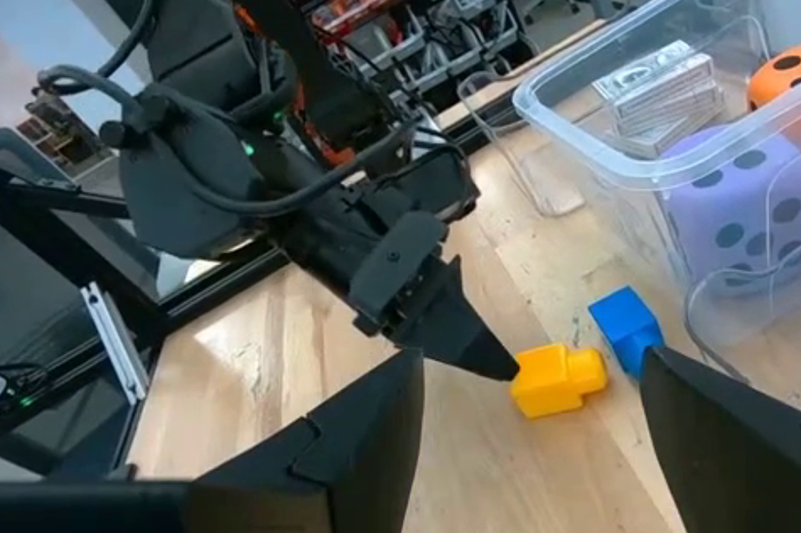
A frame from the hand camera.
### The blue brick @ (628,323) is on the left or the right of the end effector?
Right

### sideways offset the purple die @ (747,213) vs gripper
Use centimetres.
Right by 13.3 cm

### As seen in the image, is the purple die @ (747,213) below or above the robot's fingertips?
Above

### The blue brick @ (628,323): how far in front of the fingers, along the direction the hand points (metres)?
0.210 m

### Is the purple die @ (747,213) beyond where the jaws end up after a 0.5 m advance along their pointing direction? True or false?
False

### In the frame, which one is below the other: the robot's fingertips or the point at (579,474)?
The point at (579,474)

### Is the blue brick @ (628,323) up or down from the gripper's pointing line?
Down

